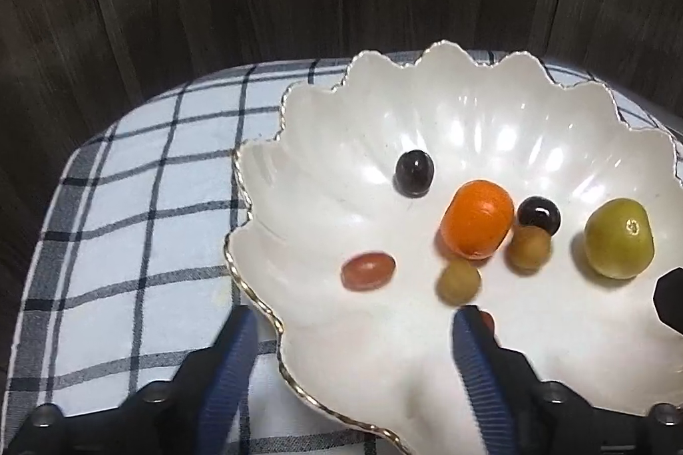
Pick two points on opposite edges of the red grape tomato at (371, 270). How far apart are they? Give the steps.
True size ~ 3.0 cm
Edge pixels: (340, 277), (395, 266)
Apparent size = sqrt((395 - 340)**2 + (277 - 266)**2) = 56 px
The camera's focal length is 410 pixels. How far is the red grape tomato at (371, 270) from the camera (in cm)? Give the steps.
Distance from the camera = focal length * true size / apparent size = 410 * 3.0 / 56 = 22.0 cm
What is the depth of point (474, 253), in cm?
21.4
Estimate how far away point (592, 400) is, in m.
0.162
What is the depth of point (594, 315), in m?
0.205
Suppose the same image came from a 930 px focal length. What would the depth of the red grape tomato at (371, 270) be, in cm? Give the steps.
Distance from the camera = focal length * true size / apparent size = 930 * 3.0 / 56 = 49.8 cm
